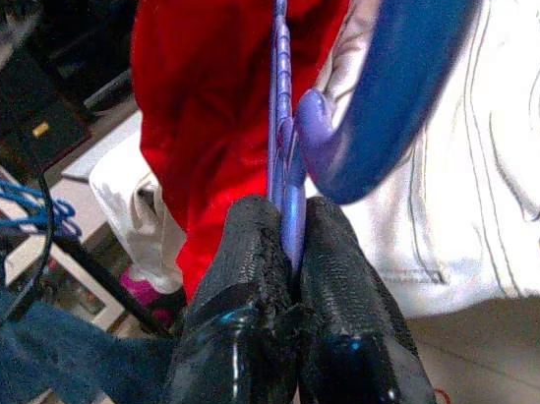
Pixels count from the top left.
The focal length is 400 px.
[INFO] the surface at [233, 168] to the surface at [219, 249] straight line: 225 mm
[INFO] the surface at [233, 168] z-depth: 294 mm
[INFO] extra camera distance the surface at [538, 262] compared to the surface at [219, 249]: 115 mm
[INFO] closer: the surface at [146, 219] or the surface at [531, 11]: The surface at [531, 11]
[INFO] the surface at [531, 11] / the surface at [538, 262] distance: 168 mm
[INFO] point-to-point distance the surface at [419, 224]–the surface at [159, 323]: 589 mm
